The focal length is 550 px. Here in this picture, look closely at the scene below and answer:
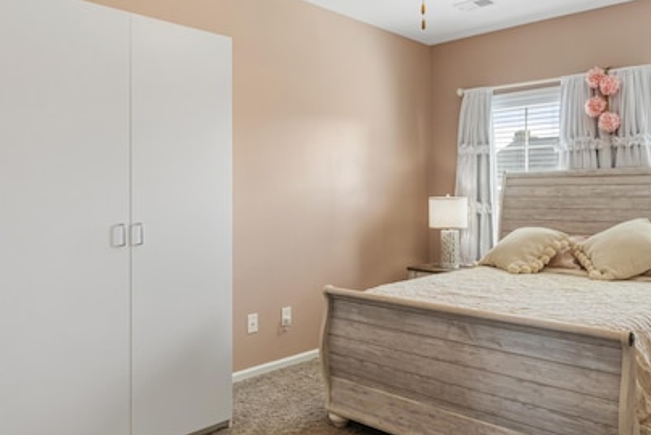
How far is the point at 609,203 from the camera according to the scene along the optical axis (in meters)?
3.83

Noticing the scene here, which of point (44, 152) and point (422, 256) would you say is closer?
point (44, 152)

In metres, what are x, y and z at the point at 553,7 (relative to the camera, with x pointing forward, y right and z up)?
(4.09, 1.77, 1.63)

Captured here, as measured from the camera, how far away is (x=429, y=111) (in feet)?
17.3

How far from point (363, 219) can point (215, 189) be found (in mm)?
1926

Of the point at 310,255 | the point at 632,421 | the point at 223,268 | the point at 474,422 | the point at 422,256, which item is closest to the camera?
the point at 632,421

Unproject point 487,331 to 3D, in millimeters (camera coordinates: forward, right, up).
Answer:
(2272, 686, -480)

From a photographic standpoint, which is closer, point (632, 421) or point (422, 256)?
point (632, 421)

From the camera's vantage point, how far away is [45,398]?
2.46 m

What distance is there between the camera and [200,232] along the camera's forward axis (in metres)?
2.95

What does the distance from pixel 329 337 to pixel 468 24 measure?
3.06 m

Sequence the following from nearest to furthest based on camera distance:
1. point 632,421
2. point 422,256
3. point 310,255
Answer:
point 632,421 → point 310,255 → point 422,256

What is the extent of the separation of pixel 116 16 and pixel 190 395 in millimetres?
1860

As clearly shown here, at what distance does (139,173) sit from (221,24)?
57.6 inches

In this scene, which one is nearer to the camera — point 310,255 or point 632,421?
point 632,421

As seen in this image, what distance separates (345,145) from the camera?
452 cm

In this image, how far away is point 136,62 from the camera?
2691 mm

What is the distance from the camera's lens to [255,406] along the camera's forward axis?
3.35 m

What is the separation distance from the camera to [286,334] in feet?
13.5

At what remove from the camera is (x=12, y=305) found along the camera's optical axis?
238cm

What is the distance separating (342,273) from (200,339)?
5.79 feet

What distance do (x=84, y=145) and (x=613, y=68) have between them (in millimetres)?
3594

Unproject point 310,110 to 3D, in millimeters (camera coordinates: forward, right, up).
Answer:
(4240, -104, 814)
